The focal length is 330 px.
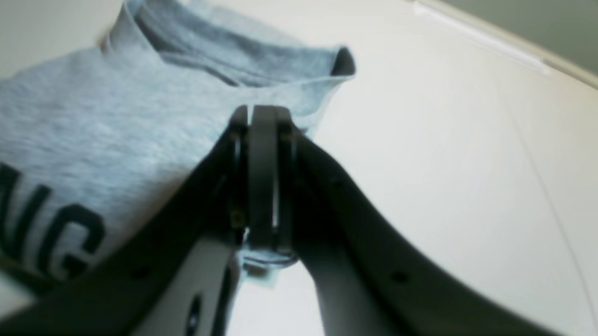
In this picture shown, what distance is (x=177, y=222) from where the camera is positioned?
7.0 cm

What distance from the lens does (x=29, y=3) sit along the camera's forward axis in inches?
8.91

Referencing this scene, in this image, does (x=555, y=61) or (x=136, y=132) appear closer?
(x=136, y=132)

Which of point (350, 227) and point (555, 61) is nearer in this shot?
point (350, 227)

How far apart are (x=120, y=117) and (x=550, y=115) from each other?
18.56 inches

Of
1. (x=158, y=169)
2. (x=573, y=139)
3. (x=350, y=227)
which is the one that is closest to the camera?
(x=350, y=227)

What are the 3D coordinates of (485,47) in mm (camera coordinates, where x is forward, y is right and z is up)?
(504, 268, 176)

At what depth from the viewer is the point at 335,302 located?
0.251ft

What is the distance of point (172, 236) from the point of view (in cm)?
6.6

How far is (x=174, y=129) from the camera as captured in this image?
0.649ft

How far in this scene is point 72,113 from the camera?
18.1 cm

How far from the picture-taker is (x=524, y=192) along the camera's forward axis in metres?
0.30

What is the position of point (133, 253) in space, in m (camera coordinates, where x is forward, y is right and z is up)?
(0.061, -0.031, -0.016)

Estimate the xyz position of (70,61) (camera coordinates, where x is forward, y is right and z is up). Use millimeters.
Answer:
(202, -150, 70)

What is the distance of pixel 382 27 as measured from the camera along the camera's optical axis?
1.385 feet

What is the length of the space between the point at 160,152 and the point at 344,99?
0.17m

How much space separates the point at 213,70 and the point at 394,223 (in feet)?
0.57

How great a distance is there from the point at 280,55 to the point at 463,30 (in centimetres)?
35.5

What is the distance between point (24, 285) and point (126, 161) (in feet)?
0.24

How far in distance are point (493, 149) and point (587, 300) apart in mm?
136

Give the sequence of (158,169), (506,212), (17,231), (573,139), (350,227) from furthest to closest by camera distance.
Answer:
1. (573,139)
2. (506,212)
3. (158,169)
4. (17,231)
5. (350,227)

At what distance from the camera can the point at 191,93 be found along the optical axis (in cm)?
22.0
